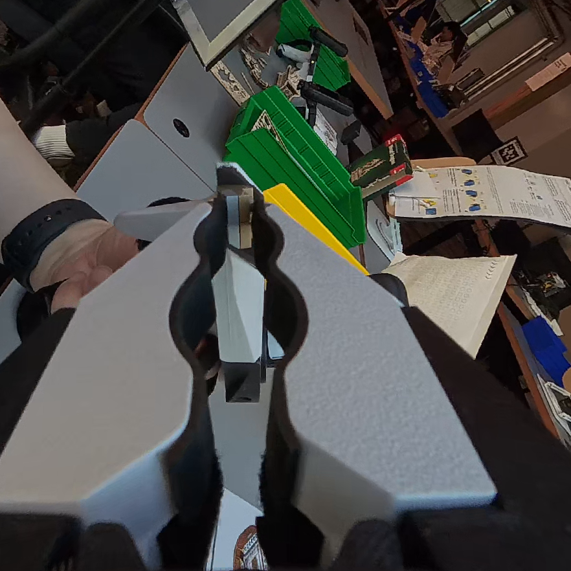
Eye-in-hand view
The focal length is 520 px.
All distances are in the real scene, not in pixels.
the spot at (x=371, y=116) ↔ the spot at (x=388, y=426) distance	234.6 centimeters.
the spot at (x=362, y=366) depth value	8.5 centimeters.
distance from the spot at (x=278, y=472) to the spot at (x=362, y=366)	2.1 centimeters.
camera depth of the spot at (x=388, y=426)	7.6 centimeters.
straight-line distance the spot at (x=384, y=113) to the spot at (x=458, y=39)	354.9 centimeters.
nearest to cam (the spot at (x=505, y=567)|the spot at (x=458, y=39))	The spot at (x=505, y=567).
the spot at (x=278, y=472) camera range	8.0 centimeters.
